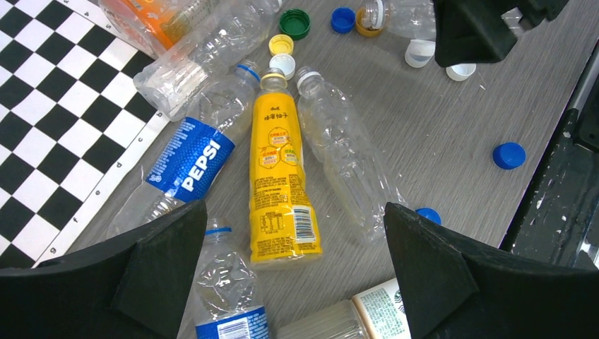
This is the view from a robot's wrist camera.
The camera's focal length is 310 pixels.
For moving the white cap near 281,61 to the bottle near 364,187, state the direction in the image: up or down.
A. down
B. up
A
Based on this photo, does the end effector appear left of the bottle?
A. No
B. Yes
B
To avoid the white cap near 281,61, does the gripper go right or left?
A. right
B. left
A
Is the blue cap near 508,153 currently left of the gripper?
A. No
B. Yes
A
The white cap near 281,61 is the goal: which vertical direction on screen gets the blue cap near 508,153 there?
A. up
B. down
A
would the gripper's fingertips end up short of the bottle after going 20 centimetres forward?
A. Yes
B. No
B
